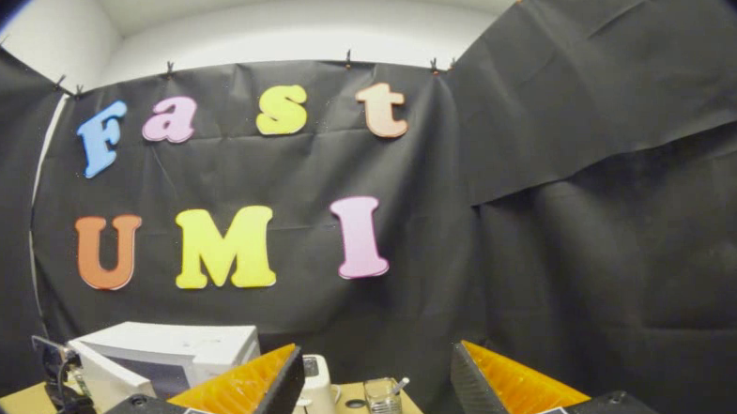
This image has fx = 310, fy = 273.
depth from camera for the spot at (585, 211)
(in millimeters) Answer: The spot at (585, 211) sits about 583 mm away.
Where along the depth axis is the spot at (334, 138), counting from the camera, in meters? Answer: Roughly 1.112 m from the viewpoint.
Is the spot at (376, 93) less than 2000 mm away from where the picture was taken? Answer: yes
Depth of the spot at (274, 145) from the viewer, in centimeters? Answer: Looks like 107.5 cm.
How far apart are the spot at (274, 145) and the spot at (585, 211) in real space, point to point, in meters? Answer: roughly 1.031 m
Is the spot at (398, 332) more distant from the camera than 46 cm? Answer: yes
